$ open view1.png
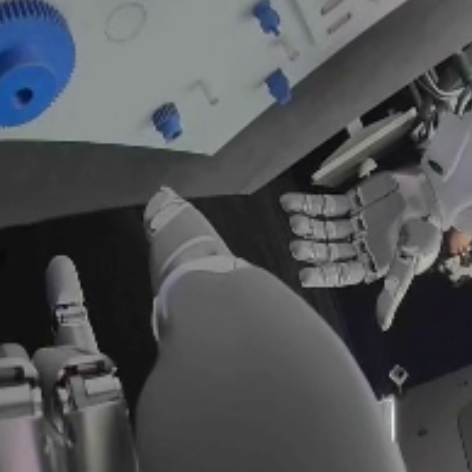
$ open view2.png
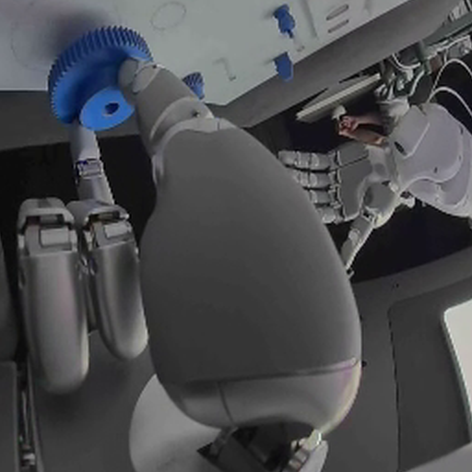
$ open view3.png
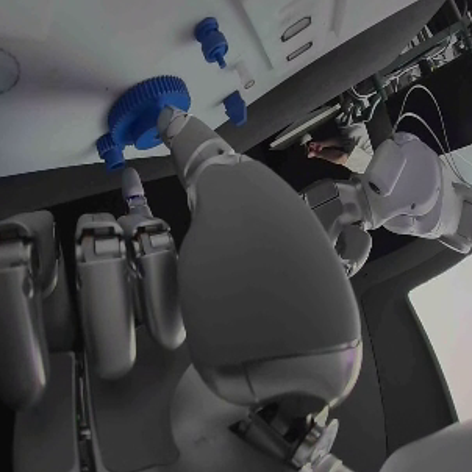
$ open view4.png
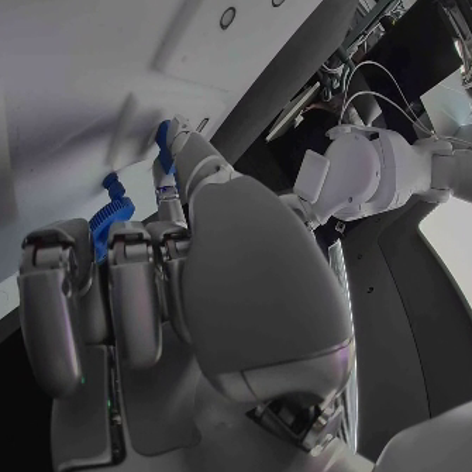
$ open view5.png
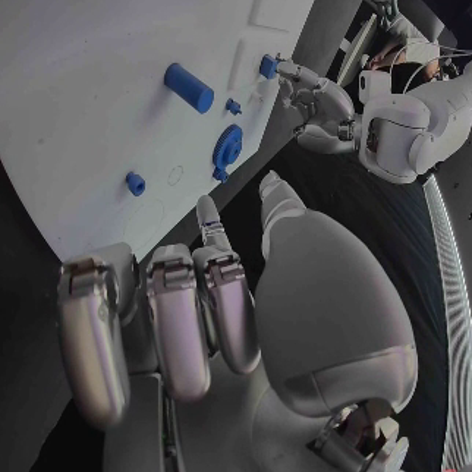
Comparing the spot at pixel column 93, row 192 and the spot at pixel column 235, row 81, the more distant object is the spot at pixel column 235, row 81.
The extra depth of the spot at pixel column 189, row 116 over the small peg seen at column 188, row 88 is 62 mm.
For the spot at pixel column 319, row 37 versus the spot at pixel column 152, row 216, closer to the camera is the spot at pixel column 152, row 216.
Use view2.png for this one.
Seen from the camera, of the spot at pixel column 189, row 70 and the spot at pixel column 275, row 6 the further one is the spot at pixel column 189, row 70.
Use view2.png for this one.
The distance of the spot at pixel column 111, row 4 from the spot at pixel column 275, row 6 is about 127 mm.
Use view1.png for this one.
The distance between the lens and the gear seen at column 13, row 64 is 109 mm.
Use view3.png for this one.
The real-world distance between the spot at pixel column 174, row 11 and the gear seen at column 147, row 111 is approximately 58 mm.
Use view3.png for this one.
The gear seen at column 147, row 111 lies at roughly 112 mm from the camera.
